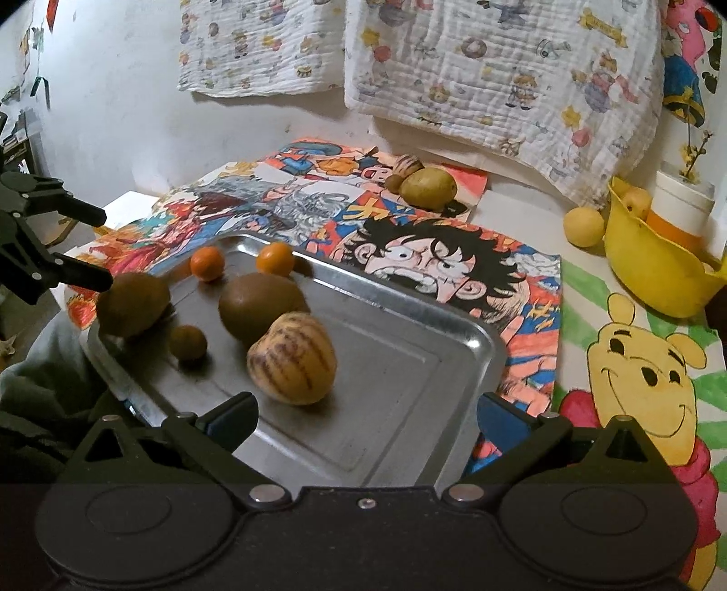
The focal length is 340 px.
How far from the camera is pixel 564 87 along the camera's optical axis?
317 millimetres

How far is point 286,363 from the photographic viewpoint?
7.03 inches

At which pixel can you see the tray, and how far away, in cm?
(400,378), 23.1 cm

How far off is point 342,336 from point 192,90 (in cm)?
79.6

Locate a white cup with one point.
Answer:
(682, 204)

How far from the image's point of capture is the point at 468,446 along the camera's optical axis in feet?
0.574

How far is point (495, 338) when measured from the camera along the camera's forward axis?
0.244 meters

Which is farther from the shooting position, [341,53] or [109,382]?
[341,53]

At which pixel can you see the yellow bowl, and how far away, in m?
(645, 267), 0.278 m

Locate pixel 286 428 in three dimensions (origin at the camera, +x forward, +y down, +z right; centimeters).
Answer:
(19.9, 7.2, -5.1)

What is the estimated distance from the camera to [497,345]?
23.9cm

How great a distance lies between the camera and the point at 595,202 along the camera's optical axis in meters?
0.392

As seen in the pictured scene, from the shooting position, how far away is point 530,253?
367 mm

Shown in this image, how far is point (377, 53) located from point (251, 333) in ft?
1.410

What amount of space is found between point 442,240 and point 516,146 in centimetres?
21.1

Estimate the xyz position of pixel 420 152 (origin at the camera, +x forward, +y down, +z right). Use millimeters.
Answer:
(515, -266, 87)

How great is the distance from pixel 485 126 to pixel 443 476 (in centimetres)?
46.1

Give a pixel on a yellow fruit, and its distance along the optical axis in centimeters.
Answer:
[584, 227], 36.7 centimeters

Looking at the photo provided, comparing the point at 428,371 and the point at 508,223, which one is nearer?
the point at 428,371

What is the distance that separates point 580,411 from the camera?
21.3 cm

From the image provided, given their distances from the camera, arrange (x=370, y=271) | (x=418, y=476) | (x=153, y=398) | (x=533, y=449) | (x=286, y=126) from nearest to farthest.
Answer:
(x=533, y=449), (x=418, y=476), (x=153, y=398), (x=370, y=271), (x=286, y=126)

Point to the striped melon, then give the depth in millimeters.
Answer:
(293, 359), 180 millimeters
